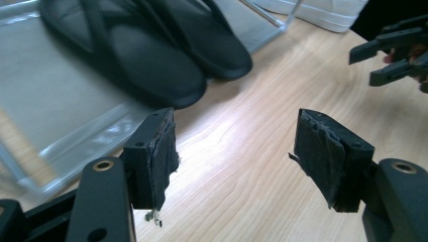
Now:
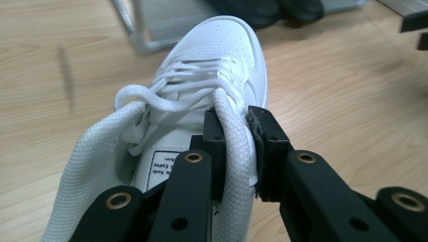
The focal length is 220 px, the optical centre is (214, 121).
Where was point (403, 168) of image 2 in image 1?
hidden
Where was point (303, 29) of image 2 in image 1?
[236, 80]
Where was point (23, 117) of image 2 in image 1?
out of view
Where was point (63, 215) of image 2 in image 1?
out of view
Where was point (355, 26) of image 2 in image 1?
[286, 55]
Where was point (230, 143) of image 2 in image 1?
out of view
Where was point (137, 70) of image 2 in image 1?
hidden
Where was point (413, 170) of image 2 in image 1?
hidden
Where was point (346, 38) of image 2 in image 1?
[281, 74]
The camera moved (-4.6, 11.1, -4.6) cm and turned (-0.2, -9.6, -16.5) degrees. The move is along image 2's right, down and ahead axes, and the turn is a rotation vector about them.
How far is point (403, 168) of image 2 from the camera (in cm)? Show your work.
Match in image 1: hidden, so can't triangulate
Estimated depth ≈ 28.1 cm
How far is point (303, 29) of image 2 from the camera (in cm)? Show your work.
Match in image 1: (236, 80)
Lens distortion: small
With the camera's turn undone = (236, 80) rotated by (0.2, 9.6, 16.5) degrees = (285, 91)
Shift in y = 91 - 29 = 62 px
Pixels from centre = 91 - 121 = -30 px
Depth = (focal length × move down - pixels from centre × move ahead) / shift = (220 × 11.1 - (-30) × (-4.6)) / 62 = (2442 - 138) / 62 = 2304 / 62 = 37.2 cm
